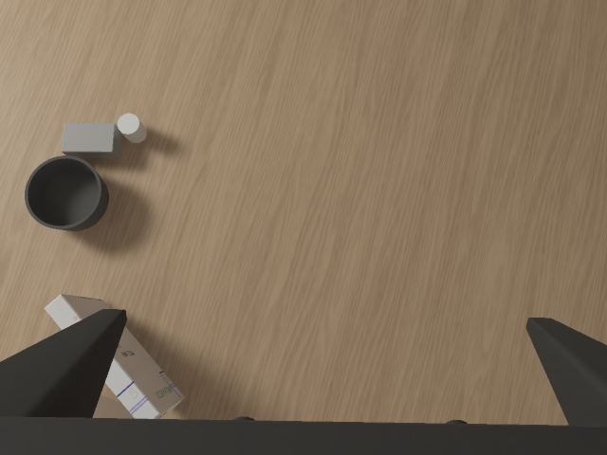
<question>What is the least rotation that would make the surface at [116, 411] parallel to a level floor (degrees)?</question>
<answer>90</answer>
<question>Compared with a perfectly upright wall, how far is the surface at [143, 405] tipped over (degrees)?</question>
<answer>89</answer>
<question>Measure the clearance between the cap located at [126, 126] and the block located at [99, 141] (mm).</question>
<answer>4</answer>
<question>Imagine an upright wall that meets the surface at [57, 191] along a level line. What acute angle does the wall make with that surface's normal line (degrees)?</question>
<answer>0</answer>
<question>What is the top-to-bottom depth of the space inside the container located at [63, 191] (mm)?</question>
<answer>21</answer>
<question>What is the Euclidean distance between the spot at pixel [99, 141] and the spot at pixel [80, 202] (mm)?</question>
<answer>53</answer>
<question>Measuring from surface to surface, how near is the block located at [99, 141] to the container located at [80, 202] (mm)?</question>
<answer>6</answer>
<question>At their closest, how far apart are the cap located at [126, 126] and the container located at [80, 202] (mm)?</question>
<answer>37</answer>
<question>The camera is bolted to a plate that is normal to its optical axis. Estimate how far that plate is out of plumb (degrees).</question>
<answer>79</answer>
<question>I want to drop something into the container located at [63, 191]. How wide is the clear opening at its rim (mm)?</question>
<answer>56</answer>
